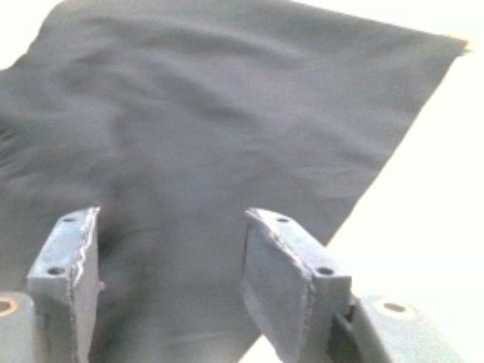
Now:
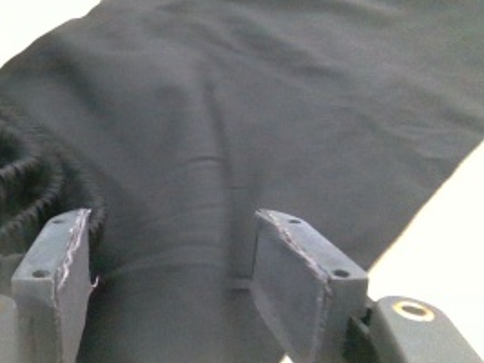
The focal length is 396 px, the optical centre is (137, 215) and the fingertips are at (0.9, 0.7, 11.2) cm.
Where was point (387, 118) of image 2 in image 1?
[293, 159]
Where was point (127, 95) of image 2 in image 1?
[53, 149]
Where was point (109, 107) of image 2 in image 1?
[38, 159]
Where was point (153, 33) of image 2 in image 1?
[74, 86]
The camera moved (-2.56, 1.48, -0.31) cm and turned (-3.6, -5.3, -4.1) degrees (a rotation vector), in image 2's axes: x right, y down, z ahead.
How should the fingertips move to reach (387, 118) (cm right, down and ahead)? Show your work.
Match in image 1: (293, 159)
Lens distortion: small
Corrected for the turn = (293, 159) rotated by (3.6, 5.3, 4.1) degrees = (344, 144)
Disparity in x = 344 - 387 = -43 px
Pixels from centre = 344 - 137 = 207 px
Depth = (focal length × move right - pixels from centre × move ahead) / disparity = (396 × (-2.56) - 207 × (-0.31)) / (-43) = (-1013.76 - (-64.17)) / (-43) = -949.59 / (-43) = 22.1 cm
Right of the camera ≈ 14.2 cm
Down from the camera ≈ -5.5 cm
Offset = (right, down, depth) - fingertips = (14.2, -5.5, 22.1) - (0.9, 0.7, 11.2) = (13.3, -6.2, 10.9) cm
If I closed now, would that point be between the fingertips? no
